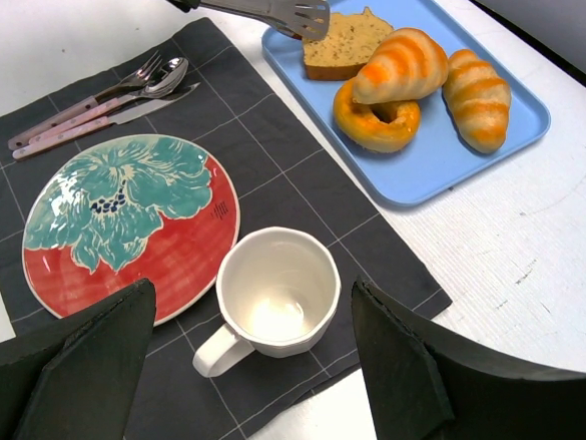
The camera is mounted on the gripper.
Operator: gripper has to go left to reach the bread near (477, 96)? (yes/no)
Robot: No
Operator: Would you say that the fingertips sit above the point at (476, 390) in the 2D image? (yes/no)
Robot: Yes
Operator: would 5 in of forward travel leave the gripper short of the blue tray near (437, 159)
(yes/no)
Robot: Yes
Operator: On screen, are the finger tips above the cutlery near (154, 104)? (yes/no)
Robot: No
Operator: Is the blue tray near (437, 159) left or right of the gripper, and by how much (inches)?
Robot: Right: 7.3 in
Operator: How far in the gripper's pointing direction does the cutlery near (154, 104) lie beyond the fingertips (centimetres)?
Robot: 35.3 cm
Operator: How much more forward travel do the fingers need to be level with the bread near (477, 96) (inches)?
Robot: 11.9 in
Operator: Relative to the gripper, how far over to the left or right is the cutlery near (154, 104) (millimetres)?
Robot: Left: 137 mm
